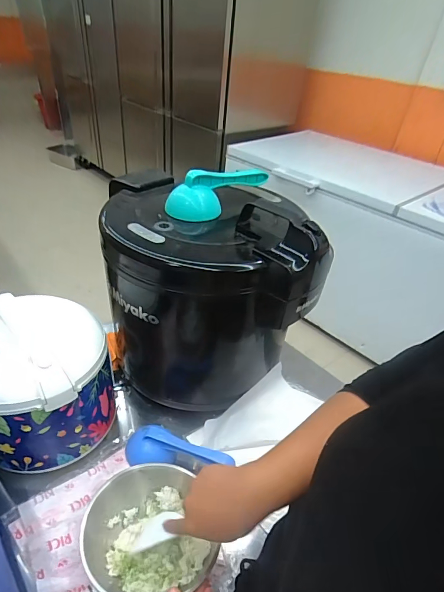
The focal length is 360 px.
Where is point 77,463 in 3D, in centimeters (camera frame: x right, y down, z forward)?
(-26.1, 30.1, 59.5)

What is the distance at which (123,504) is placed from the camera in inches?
20.53

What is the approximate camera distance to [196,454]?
594 mm

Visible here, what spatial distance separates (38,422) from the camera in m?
0.487

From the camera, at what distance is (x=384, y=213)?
1.819m

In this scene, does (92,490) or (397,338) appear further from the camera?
(397,338)

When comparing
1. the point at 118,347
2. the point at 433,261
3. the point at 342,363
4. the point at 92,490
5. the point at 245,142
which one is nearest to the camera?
the point at 92,490

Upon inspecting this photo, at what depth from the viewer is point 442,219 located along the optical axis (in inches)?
68.44

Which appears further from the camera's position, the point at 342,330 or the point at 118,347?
the point at 342,330

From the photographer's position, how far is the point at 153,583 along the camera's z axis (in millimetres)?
428

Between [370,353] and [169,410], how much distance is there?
167.3cm

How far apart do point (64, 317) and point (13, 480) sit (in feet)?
1.005

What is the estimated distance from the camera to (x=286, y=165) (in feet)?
7.386

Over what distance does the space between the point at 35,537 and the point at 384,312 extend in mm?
1930

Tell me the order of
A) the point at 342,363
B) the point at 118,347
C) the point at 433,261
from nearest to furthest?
the point at 118,347 → the point at 433,261 → the point at 342,363

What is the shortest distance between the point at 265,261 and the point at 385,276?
5.123 feet

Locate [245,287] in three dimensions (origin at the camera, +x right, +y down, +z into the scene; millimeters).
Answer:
(34, -9, 545)

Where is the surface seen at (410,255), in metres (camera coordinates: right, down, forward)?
(0.885, -0.177, 1.812)

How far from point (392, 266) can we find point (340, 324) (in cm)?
41.1

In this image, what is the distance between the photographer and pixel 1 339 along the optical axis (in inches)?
20.63

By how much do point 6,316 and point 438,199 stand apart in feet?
6.432

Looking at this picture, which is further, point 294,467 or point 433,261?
point 433,261

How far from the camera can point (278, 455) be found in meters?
0.402
